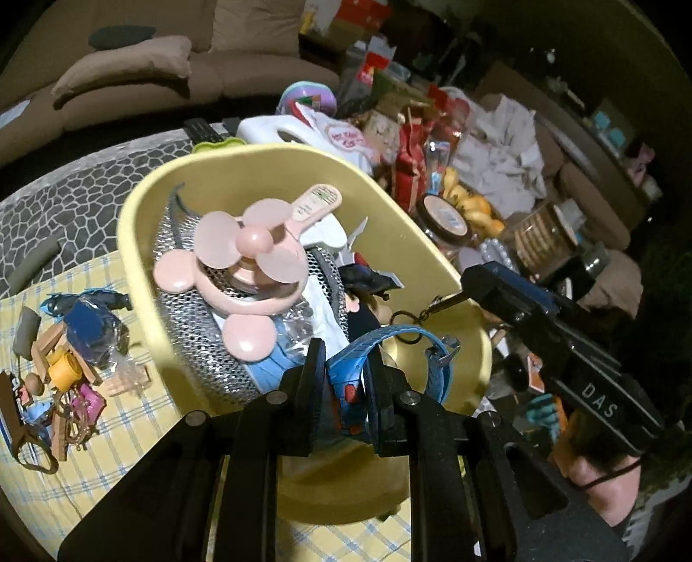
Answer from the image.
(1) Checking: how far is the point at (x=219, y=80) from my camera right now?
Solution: ~70.3 centimeters
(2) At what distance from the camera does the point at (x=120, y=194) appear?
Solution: ~28.1 centimeters
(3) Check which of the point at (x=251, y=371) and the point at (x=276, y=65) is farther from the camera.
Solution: The point at (x=276, y=65)
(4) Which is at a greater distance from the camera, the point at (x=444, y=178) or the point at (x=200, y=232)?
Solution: The point at (x=444, y=178)
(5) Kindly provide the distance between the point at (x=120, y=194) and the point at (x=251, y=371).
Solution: ~35.7 centimeters
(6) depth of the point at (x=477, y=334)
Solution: ~18.6 centimeters
